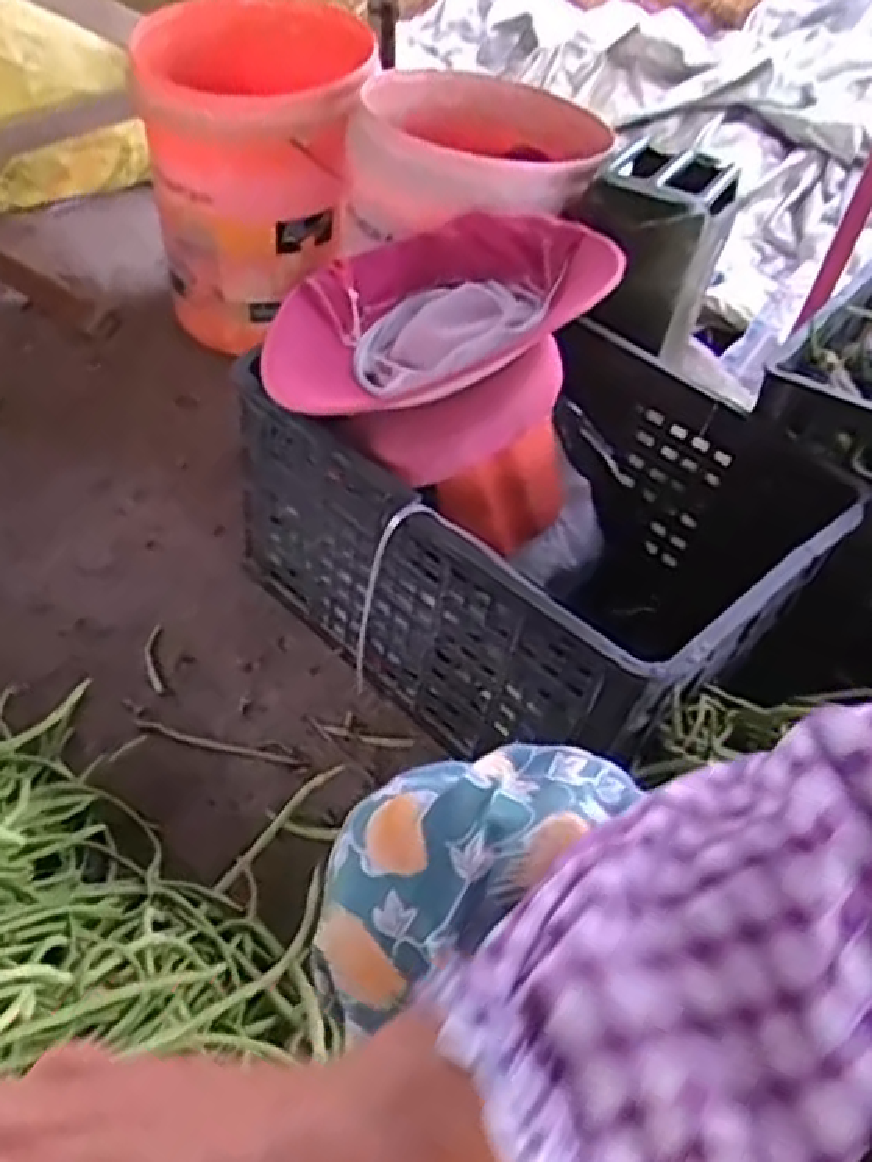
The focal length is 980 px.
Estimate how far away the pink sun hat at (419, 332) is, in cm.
91.2
